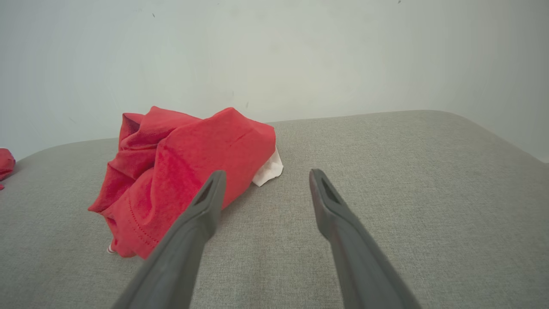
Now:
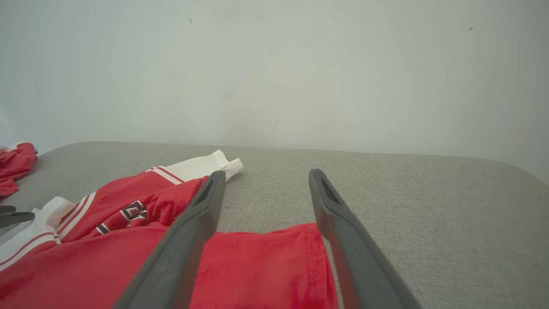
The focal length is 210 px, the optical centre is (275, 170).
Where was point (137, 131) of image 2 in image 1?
[112, 130]
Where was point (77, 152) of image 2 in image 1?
[56, 151]
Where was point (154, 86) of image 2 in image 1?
[124, 83]
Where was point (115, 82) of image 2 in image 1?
[84, 83]
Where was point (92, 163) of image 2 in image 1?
[74, 156]
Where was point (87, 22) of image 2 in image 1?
[49, 26]
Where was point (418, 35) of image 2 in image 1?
[358, 11]
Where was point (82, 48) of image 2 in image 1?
[46, 53]
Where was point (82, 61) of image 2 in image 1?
[47, 66]
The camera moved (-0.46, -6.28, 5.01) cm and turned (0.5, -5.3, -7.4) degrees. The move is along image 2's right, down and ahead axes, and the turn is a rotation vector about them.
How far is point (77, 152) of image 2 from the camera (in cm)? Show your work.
Match in image 1: (56, 151)
Lens distortion: too large to triangulate
Estimated depth ≈ 46.8 cm
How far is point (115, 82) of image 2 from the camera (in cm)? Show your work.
Match in image 1: (84, 83)
Lens distortion: too large to triangulate
Estimated depth ≈ 59.6 cm
